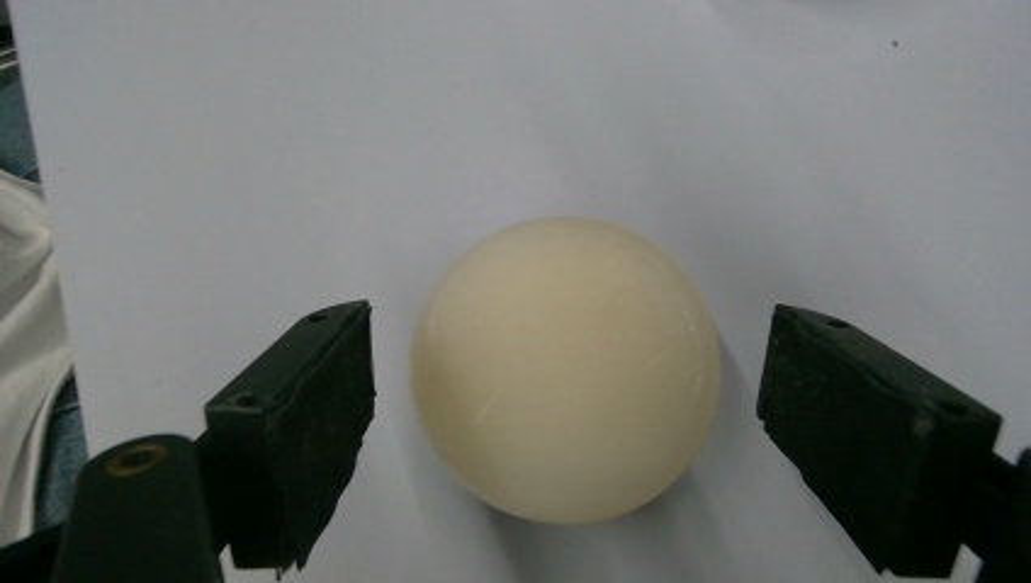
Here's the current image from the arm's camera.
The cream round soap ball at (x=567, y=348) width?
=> 64 millimetres
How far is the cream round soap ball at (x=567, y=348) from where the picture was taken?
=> 107 millimetres
